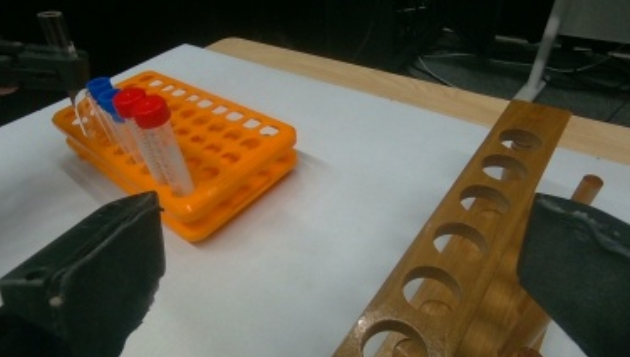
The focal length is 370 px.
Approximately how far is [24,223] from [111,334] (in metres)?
0.339

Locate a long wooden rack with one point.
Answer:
[459, 262]

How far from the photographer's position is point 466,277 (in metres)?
0.148

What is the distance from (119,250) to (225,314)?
188 millimetres

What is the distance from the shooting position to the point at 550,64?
67.77 inches

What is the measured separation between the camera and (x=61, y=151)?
40.2cm

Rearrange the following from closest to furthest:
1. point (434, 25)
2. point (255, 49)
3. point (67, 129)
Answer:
1. point (67, 129)
2. point (255, 49)
3. point (434, 25)

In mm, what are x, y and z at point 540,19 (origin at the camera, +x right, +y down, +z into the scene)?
(1109, -784, 1835)

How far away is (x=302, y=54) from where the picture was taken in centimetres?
59.3

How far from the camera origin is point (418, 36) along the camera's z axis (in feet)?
6.024

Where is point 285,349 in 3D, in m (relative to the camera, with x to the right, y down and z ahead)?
(-0.018, 0.103, 0.217)

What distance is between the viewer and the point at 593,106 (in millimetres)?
1469

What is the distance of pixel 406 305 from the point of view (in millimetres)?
141

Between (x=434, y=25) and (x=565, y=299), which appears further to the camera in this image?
(x=434, y=25)

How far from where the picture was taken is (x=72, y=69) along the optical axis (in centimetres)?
25.8

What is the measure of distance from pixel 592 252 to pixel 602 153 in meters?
0.366

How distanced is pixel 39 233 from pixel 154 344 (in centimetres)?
17.1

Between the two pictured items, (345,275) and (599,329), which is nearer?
(599,329)
